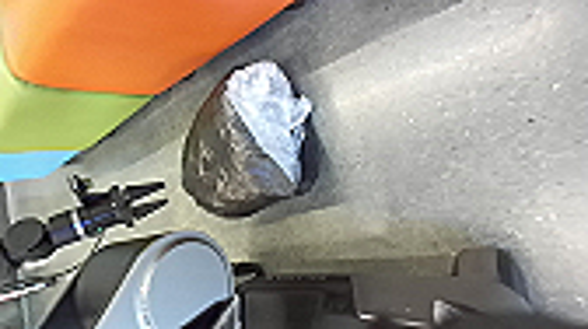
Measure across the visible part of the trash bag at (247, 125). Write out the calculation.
Real span ≈ 32.9 cm
Edges: (236, 216), (255, 64)
Apparent span = √((255 - 236)² + (216 - 64)²) = 153 px
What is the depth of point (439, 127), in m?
0.575
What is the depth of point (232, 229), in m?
0.942
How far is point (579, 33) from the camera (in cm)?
45.2
